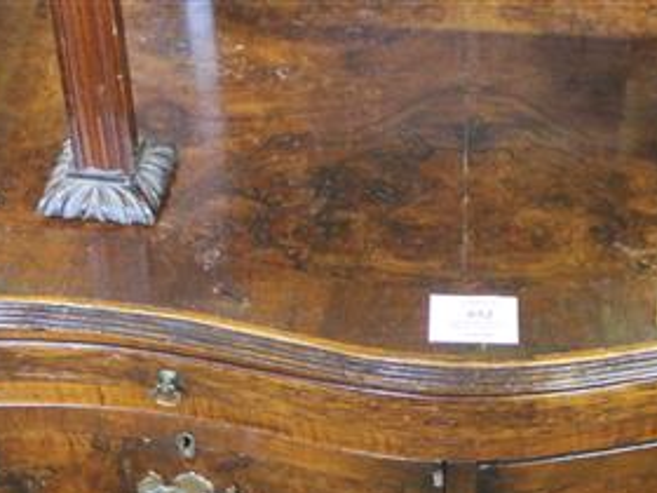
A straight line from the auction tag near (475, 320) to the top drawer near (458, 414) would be 0.06 m long.
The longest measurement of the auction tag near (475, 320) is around 0.06 m.
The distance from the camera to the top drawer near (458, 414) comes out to 1.51 m.
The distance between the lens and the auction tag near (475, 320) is 1.51 m.
